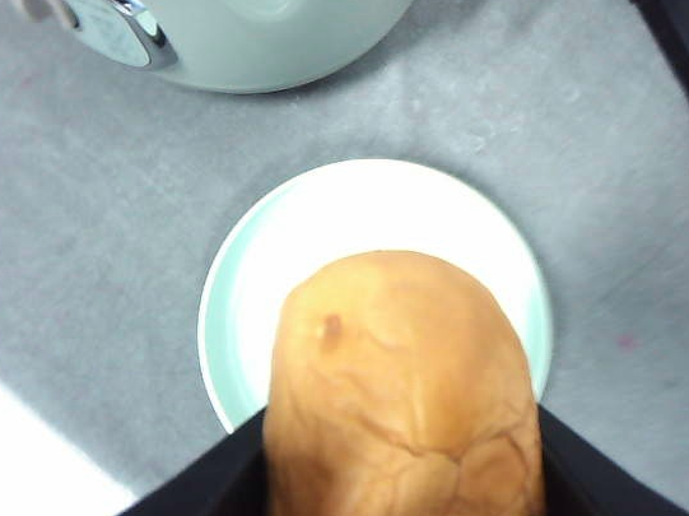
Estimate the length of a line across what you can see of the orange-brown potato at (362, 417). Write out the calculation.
Real size ~ 4.6 cm
Edges: (265, 417), (538, 417)
Apparent size = 538 - 265 = 273 px
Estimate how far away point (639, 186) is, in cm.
37.8
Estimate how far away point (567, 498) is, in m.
0.086
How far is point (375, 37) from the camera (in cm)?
34.0
